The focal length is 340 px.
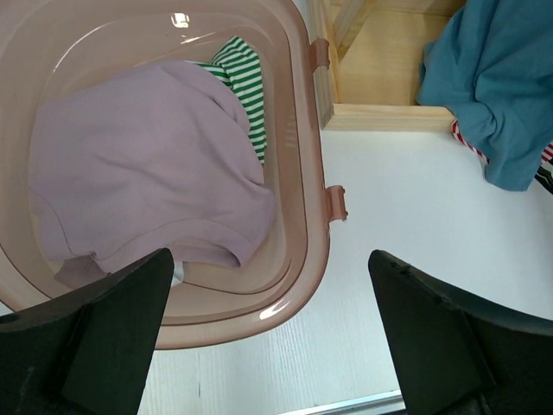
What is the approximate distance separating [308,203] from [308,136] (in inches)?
3.03

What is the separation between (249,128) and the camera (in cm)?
40.3

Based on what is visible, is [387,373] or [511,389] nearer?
[511,389]

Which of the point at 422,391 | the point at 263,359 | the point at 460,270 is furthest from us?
the point at 460,270

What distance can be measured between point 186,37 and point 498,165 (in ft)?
1.630

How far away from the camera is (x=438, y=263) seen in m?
0.483

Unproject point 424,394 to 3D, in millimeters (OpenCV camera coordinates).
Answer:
(42, 52, 95)

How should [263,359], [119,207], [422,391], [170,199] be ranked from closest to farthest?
[422,391]
[119,207]
[170,199]
[263,359]

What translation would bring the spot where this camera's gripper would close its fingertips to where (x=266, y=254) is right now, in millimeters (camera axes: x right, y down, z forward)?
(-12, 34, 265)

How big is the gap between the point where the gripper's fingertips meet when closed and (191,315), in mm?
230

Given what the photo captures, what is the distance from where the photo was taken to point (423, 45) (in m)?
0.564

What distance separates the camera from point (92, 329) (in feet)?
0.269

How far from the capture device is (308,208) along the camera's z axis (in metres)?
0.363

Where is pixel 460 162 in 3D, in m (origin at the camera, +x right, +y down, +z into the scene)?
(0.291, -0.076, 0.532)

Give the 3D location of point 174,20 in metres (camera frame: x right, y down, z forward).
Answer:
(-0.135, -0.249, 0.437)

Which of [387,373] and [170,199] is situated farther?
[387,373]

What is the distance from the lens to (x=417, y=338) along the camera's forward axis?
0.327ft

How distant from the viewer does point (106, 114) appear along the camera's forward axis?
340mm

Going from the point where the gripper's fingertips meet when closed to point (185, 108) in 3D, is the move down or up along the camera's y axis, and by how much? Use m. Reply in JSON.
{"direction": "up", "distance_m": 0.124}

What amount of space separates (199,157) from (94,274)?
0.526ft

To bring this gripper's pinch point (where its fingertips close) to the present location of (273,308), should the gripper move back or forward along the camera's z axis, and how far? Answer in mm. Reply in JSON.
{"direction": "forward", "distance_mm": 176}

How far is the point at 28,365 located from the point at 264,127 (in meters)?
0.415

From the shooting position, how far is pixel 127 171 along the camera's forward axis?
1.110 feet

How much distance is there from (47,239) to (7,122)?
0.135m

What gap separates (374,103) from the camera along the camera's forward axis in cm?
51.9

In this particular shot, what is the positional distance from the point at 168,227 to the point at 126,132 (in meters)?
0.107

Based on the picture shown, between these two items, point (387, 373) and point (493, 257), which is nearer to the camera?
point (387, 373)
